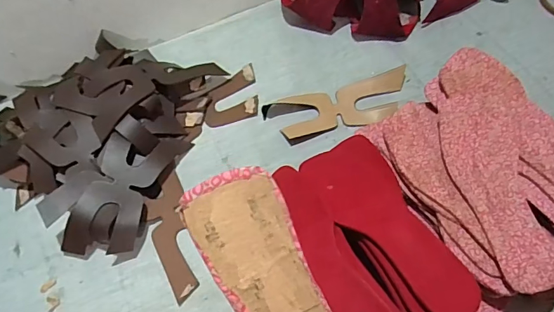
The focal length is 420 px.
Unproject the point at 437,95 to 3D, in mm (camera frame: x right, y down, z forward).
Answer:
(205, -76, 532)

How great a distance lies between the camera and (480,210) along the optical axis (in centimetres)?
45.5

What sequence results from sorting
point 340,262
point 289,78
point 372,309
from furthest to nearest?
point 289,78 → point 340,262 → point 372,309

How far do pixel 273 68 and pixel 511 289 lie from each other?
452 millimetres

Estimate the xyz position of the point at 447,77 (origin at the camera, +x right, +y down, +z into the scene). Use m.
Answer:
(0.215, -0.097, 0.525)

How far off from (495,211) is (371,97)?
9.76 inches

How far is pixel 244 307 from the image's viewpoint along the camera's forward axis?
24.9 centimetres

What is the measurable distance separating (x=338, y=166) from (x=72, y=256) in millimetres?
351

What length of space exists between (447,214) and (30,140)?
1.754ft

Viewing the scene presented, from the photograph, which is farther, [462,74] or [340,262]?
[462,74]

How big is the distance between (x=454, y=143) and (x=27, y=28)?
595 millimetres

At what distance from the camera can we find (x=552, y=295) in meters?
0.450

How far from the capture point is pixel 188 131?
2.057ft

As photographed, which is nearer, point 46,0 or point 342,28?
point 46,0

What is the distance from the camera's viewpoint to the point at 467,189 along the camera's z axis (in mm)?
468

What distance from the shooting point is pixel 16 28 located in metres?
0.621

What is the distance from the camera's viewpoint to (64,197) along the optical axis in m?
0.526

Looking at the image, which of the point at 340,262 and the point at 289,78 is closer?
the point at 340,262

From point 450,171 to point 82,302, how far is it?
0.462 meters

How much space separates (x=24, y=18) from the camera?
617 millimetres

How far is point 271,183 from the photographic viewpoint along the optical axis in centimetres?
25.5

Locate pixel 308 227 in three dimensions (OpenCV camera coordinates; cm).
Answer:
(3.5, 7.8, 45.3)

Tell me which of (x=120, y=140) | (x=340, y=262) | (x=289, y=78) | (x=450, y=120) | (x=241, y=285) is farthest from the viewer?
(x=289, y=78)
